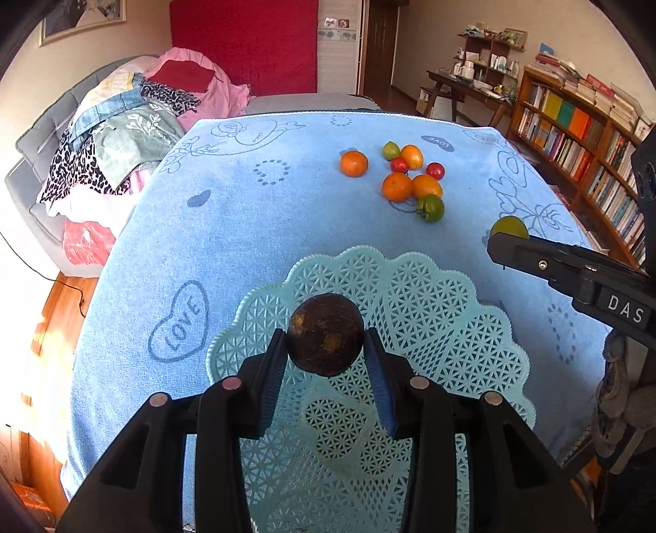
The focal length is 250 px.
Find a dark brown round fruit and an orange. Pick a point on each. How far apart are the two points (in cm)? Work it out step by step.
Dark brown round fruit: at (326, 326), depth ~ 11.4 cm
Orange: at (397, 185), depth ~ 28.5 cm
Offset across the image ~ 15.4 cm
Depth offset = 28.5 - 11.4 = 17.1 cm
Straight-line distance = sqrt(offset across the image**2 + depth offset**2) = sqrt(15.4**2 + 17.1**2) = 23.0 cm
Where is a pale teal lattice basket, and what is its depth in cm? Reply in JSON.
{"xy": [326, 469], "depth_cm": 13.3}
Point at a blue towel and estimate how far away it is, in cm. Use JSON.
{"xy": [217, 226], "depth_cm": 26.0}
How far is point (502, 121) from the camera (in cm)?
136.8
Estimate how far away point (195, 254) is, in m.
0.23
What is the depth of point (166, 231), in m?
0.25
